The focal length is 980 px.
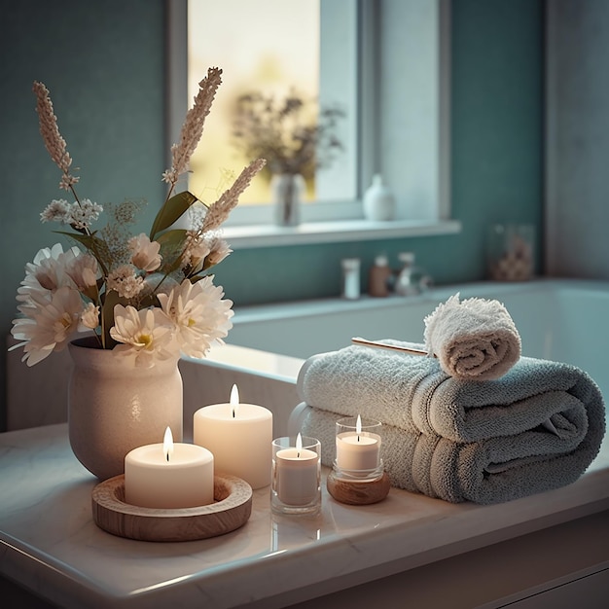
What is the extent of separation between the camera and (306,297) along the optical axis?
8.98ft

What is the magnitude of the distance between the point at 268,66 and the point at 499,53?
0.79 meters

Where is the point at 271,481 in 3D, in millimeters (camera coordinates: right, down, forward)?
(-34, 184, 1024)

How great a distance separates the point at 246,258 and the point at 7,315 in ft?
2.23

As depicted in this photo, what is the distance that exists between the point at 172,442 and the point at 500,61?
7.88 feet

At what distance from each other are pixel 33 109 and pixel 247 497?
1.41 meters

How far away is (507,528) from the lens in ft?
3.63

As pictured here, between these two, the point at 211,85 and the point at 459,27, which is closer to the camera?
the point at 211,85

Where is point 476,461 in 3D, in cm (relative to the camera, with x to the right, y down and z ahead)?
(17, 16, 100)

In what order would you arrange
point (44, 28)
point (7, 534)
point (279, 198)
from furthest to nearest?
point (279, 198) > point (44, 28) > point (7, 534)

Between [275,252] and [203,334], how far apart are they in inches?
62.6

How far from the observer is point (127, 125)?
7.46ft

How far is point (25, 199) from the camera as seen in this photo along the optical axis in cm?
212

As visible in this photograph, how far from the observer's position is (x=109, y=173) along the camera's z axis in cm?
226

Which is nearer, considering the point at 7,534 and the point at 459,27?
the point at 7,534

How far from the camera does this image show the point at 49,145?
104 centimetres

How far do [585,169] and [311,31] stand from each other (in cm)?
100

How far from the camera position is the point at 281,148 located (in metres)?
2.88

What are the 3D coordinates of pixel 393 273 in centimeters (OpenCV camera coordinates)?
(26, -9, 283)

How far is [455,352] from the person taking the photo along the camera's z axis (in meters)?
1.01

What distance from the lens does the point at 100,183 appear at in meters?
2.24

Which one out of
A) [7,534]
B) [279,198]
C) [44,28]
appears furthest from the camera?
[279,198]

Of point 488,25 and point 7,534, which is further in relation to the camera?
point 488,25
